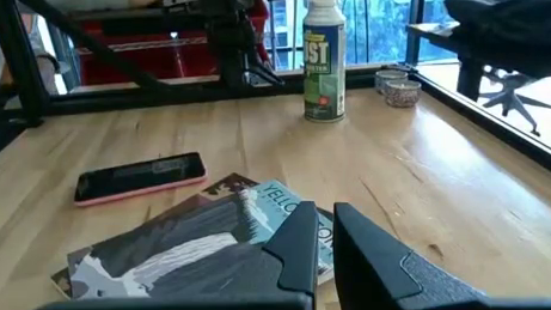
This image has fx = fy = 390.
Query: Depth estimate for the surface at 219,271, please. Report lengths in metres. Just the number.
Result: 0.314
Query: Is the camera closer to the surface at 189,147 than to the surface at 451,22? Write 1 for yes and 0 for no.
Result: 1
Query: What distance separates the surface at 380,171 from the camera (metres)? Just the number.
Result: 0.477
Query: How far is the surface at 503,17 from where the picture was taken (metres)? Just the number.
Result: 1.123
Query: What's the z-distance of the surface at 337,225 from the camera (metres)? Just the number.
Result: 0.088
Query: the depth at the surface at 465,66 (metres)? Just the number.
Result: 1.283
